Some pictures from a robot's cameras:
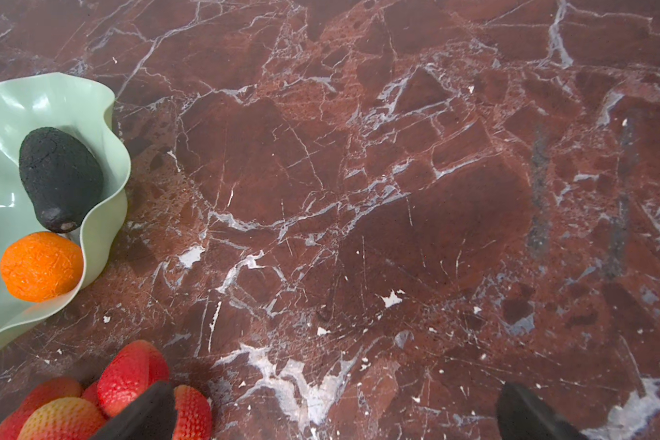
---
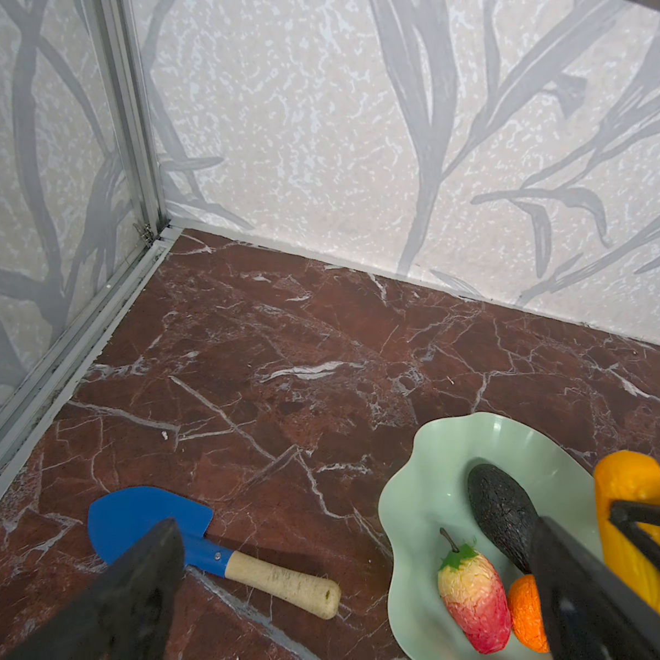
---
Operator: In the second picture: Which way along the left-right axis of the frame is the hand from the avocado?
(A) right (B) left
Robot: B
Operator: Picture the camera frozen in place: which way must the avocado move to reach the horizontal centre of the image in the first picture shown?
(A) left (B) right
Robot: B
